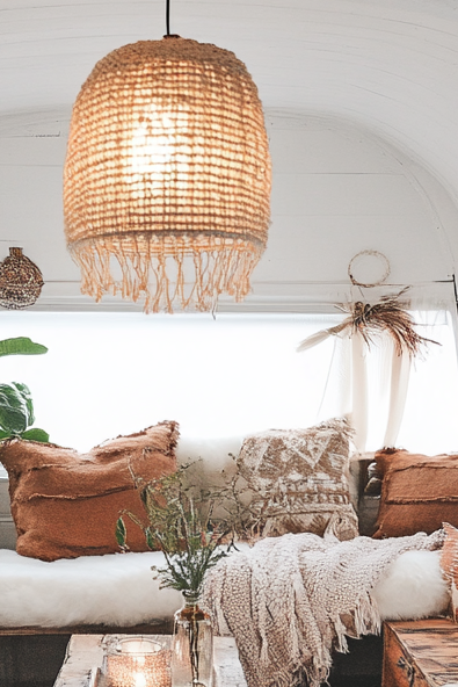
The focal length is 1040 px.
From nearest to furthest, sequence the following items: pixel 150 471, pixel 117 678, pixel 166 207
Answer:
pixel 166 207, pixel 117 678, pixel 150 471

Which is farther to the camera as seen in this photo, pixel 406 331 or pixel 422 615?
pixel 406 331

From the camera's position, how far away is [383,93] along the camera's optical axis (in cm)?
435

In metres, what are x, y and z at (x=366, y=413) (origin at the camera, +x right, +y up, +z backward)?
(0.68, -0.36, -5.23)

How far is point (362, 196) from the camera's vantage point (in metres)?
5.19

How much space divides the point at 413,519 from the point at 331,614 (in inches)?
30.4

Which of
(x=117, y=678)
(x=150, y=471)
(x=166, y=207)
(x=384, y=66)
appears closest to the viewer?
(x=166, y=207)

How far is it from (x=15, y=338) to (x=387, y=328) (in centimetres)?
180

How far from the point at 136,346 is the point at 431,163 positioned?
1.64 m

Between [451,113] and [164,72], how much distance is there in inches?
82.4

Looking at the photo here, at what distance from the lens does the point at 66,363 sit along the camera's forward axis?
5.27m

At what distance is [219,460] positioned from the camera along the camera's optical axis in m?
4.92

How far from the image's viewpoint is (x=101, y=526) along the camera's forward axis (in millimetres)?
4544

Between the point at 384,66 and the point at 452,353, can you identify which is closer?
the point at 384,66

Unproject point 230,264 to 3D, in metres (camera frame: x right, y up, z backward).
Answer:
(0.00, 0.18, -2.51)

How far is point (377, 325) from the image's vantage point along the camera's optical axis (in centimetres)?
520

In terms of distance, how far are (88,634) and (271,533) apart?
1.07 metres

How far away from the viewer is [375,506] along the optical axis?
4974 mm

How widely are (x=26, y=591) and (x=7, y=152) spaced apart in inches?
83.0

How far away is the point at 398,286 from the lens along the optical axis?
5.20 meters

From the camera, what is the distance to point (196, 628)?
2.96 meters

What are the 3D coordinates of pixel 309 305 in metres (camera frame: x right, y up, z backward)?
(0.39, 0.17, -5.21)

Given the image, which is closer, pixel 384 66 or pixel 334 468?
pixel 384 66
